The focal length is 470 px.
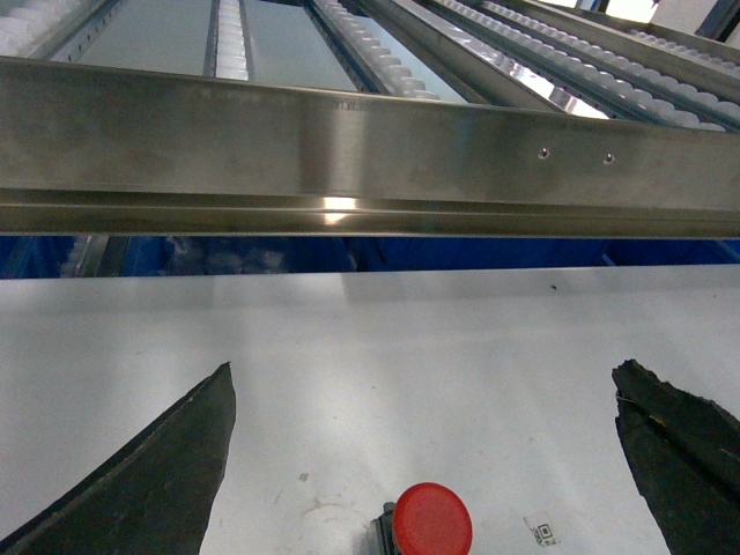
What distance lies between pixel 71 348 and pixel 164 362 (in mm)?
61

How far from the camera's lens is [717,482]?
7.5 centimetres

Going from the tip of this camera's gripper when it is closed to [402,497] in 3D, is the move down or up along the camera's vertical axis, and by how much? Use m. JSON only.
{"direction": "down", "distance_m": 0.073}

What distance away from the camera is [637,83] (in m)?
0.657

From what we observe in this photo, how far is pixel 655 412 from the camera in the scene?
0.286 ft

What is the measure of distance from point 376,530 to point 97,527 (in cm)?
21.4

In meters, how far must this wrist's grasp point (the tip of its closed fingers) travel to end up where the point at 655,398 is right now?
0.044

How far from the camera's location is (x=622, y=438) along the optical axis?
0.321 ft

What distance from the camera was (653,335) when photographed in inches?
17.69

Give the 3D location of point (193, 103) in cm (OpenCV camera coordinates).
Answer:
(-9.8, -9.7, 24.0)

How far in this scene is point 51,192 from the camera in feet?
0.862

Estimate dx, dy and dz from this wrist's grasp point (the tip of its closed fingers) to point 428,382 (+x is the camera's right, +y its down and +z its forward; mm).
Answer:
(25, 47, 255)

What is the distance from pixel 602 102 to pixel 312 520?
54.8 centimetres

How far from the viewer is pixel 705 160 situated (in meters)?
0.364

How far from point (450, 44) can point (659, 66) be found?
1.530 ft

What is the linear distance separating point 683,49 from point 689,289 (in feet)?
2.021

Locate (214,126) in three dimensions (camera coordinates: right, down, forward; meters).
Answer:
(-0.091, -0.088, 0.250)

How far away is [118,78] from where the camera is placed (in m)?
0.224

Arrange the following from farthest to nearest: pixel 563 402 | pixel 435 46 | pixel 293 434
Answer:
pixel 435 46 → pixel 563 402 → pixel 293 434

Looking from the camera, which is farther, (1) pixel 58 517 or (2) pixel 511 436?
(2) pixel 511 436

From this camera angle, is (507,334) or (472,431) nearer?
(472,431)

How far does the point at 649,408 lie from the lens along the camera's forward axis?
8.9 centimetres

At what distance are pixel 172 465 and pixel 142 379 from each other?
26.3cm

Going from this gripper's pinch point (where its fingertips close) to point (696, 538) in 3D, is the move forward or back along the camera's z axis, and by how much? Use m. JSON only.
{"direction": "back", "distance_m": 0.020}

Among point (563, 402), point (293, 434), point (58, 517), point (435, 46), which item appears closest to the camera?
point (58, 517)

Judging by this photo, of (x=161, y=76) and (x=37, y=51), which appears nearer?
(x=161, y=76)

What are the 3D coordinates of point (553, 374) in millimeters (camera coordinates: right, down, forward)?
(140, 69, 389)
